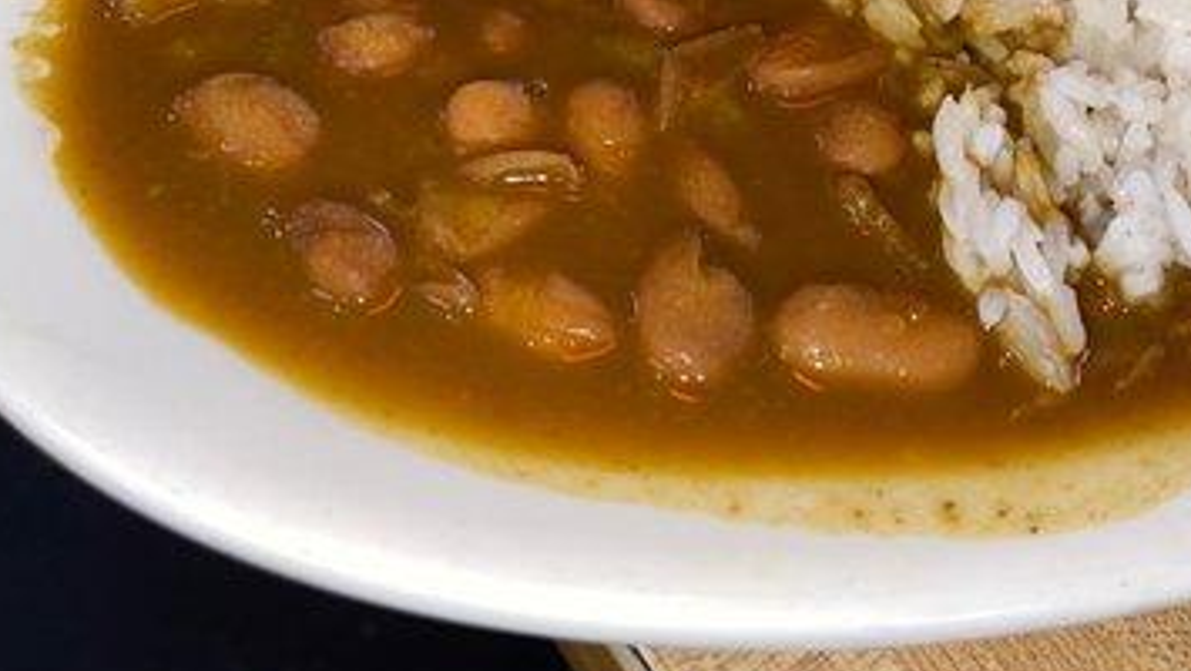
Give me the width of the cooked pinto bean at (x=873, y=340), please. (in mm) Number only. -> 11
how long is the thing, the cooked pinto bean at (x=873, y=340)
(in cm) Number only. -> 2.4
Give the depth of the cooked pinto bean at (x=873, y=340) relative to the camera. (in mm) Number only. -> 312
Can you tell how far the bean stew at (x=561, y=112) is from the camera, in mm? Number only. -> 331
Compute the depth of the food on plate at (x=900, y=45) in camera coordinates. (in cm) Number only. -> 34.6
